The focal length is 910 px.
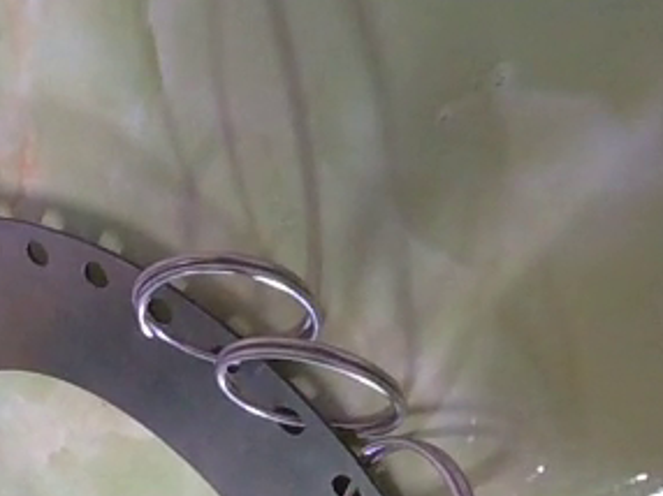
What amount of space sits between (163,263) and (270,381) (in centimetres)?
2.2

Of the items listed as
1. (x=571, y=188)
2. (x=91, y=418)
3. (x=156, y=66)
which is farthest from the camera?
(x=91, y=418)

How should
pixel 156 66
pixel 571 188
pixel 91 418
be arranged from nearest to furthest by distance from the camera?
pixel 571 188 < pixel 156 66 < pixel 91 418

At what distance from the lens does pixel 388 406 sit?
110 millimetres

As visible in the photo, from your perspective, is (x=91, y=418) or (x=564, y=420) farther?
(x=91, y=418)

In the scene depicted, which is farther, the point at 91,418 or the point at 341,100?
the point at 91,418

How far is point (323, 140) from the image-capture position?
0.101 metres

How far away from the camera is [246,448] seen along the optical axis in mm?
125

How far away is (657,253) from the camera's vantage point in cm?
8.6

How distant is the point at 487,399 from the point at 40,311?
0.070 m

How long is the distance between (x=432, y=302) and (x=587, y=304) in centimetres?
1.7

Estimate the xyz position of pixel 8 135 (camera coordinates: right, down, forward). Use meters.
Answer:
(-0.047, -0.016, 0.129)

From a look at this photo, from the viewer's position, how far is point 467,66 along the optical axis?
3.48 inches

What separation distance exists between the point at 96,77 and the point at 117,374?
4.4 centimetres

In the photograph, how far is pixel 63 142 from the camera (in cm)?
12.3

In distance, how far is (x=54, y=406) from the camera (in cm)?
15.1

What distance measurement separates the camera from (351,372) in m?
0.111

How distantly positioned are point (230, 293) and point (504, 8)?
0.052 meters

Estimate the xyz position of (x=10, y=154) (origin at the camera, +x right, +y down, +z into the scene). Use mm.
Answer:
(-47, -14, 130)

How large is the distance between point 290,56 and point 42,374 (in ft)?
0.242

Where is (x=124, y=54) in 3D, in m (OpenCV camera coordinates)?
(-0.026, -0.024, 0.111)

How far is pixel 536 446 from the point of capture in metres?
0.102

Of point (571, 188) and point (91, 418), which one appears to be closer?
point (571, 188)
